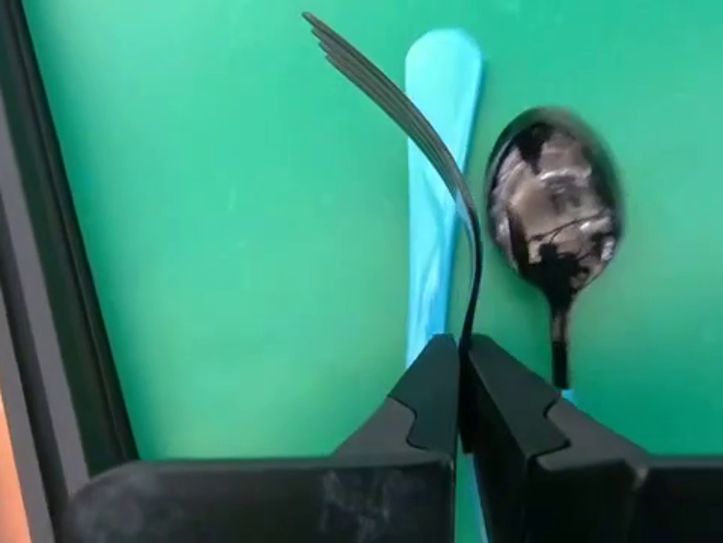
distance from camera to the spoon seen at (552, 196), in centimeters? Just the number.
12
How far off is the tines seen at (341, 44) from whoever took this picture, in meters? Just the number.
0.15
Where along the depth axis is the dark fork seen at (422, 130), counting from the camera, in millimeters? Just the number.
131
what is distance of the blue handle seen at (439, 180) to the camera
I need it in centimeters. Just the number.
13
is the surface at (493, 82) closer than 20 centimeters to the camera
yes
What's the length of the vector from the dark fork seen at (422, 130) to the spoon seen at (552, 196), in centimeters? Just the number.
4
